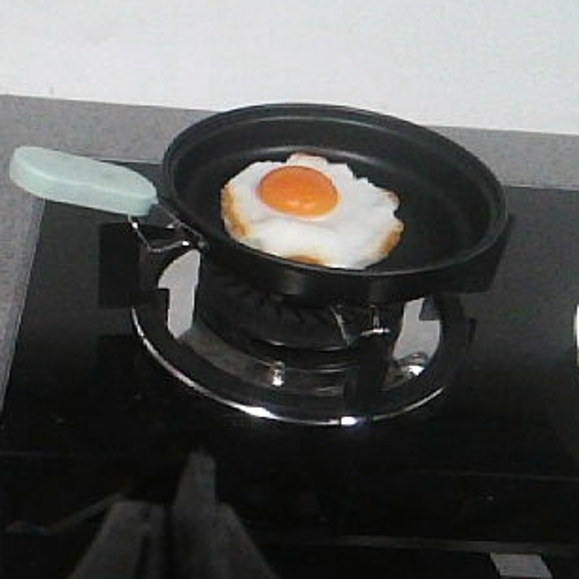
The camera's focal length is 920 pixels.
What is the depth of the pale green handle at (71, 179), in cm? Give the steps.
Physical size ≈ 6.3 cm
Edge pixels: (9, 165), (155, 198)
Size in pixels = √((155 − 9)² + (198 − 165)²) = 150 px
Depth = focal length × physical size / size in pixels = 920 × 6.3 / 150 = 38.6 cm
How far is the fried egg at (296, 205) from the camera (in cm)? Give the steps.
Physical size ≈ 8.9 cm
Edge pixels: (225, 186), (400, 234)
Size in pixels = √((400 − 225)² + (234 − 186)²) = 181 px
Depth = focal length × physical size / size in pixels = 920 × 8.9 / 181 = 45.2 cm
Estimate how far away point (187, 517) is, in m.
0.118
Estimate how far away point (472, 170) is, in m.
0.471
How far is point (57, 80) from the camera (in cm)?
70.1
